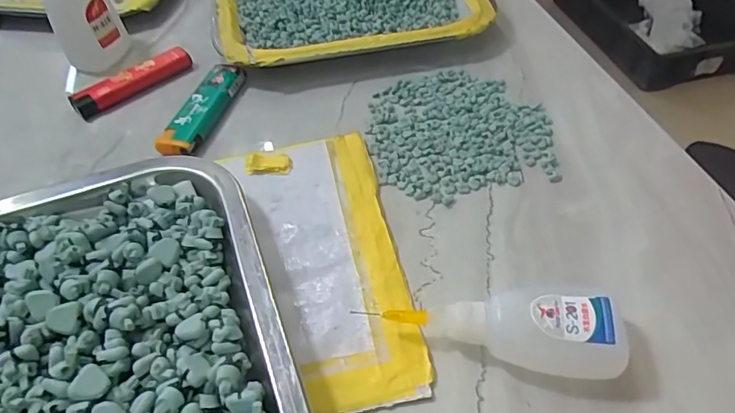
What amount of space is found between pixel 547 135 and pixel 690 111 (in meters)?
1.763

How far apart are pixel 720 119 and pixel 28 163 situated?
202.9 centimetres

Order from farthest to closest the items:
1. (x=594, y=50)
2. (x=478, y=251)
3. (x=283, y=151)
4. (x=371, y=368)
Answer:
(x=594, y=50) → (x=283, y=151) → (x=478, y=251) → (x=371, y=368)

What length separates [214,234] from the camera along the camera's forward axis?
0.752ft

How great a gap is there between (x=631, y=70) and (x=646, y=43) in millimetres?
172

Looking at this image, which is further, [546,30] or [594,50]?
[594,50]

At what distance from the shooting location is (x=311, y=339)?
217 mm

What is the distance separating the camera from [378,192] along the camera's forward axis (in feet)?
0.891

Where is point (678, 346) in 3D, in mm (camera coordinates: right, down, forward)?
(125, 56, 209)

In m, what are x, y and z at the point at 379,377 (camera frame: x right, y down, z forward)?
(0.005, 0.068, 0.205)

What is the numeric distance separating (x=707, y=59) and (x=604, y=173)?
1.734 m

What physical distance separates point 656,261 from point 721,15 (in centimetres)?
205.8

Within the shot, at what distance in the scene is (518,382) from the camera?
0.205 m

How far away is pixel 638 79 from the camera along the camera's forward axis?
5.400 ft

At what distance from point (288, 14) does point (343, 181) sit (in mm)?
166

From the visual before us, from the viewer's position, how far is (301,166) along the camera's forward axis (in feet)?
0.931

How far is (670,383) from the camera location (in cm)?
20.1

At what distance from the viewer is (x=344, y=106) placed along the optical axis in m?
0.325

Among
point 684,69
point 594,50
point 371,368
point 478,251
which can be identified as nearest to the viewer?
point 371,368

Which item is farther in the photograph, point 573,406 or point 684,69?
point 684,69

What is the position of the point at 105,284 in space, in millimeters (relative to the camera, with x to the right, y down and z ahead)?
(-106, 31, 210)

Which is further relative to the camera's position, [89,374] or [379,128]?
[379,128]

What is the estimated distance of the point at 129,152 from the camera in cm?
31.0
